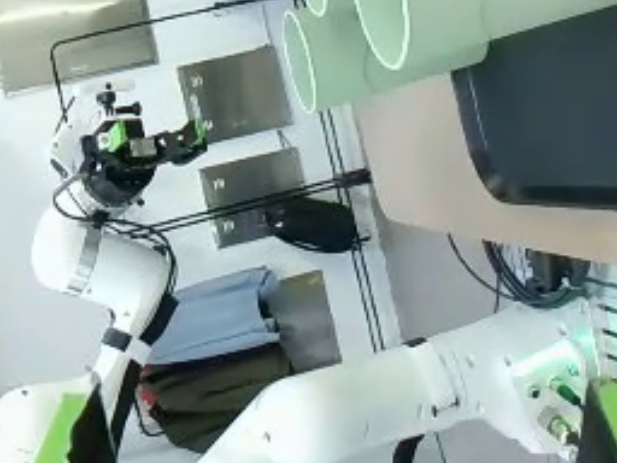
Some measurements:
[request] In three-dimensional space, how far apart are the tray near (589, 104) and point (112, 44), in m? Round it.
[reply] ~3.9 m.
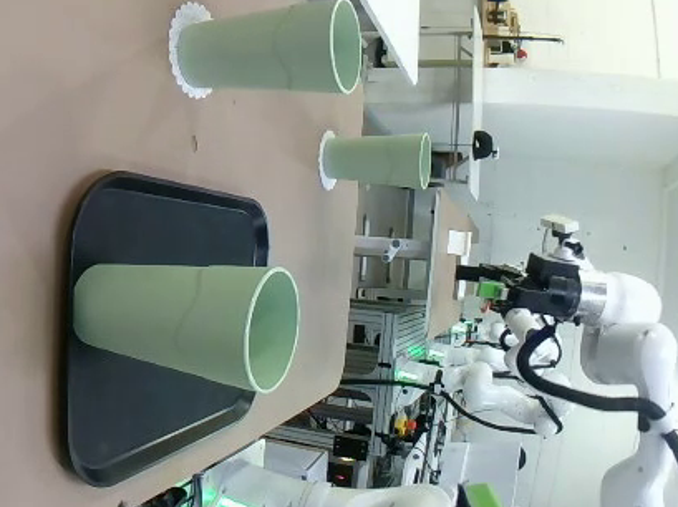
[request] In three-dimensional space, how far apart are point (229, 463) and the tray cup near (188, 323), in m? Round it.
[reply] ~0.7 m.
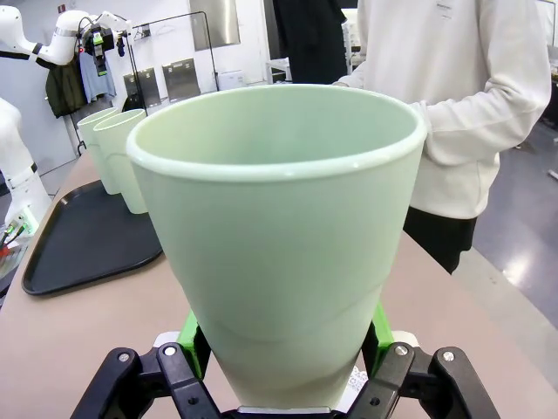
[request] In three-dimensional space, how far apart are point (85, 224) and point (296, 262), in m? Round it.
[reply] ~0.6 m.
